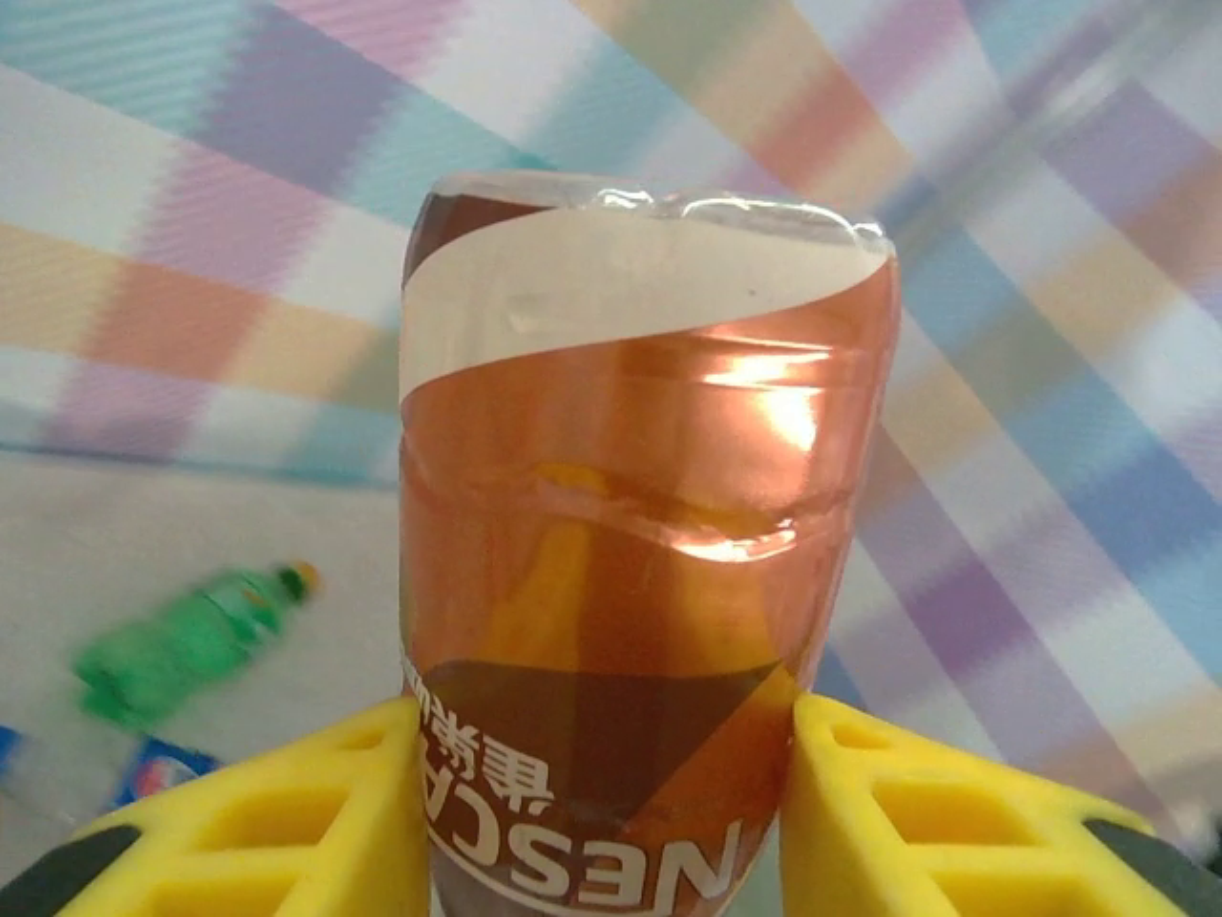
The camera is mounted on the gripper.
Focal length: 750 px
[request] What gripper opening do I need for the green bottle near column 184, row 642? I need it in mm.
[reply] 58
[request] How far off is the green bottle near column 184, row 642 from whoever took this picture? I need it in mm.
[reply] 437
